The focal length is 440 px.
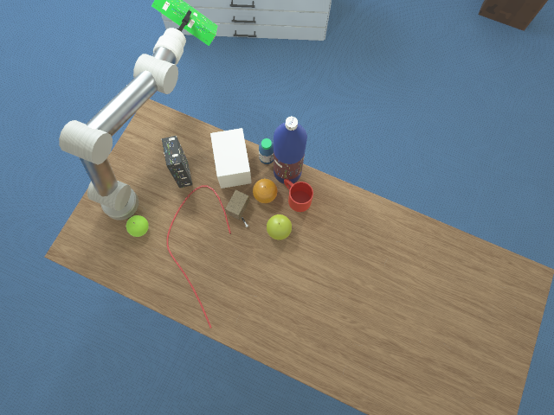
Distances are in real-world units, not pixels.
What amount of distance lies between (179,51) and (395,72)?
4.975 feet

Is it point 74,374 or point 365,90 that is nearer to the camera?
point 74,374

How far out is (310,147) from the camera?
2218 millimetres

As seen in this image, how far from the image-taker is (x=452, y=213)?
6.943 feet

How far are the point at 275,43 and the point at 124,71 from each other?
32.88 inches

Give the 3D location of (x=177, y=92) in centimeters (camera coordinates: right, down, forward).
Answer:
(-52.4, -60.7, 230.9)

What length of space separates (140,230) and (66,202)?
1074mm

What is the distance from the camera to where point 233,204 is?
1277 mm

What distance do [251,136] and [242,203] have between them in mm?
1020

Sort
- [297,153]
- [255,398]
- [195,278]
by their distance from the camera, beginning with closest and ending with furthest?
[297,153], [195,278], [255,398]

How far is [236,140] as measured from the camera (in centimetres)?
128.7

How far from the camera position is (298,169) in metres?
1.266

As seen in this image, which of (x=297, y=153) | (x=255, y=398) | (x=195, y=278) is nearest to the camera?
(x=297, y=153)

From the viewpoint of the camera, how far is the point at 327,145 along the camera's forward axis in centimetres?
222.2

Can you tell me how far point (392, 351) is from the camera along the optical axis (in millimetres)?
1200

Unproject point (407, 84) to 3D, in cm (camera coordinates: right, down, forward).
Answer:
(69.8, -66.1, 233.8)

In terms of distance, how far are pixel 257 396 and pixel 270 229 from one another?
37.88 inches

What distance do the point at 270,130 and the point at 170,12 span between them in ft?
3.509

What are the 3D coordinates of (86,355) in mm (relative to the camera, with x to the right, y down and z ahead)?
(-827, 646, 1899)

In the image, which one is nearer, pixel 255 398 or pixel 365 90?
pixel 255 398

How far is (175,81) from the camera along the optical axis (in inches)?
46.17

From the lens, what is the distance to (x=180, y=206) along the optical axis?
4.328 ft
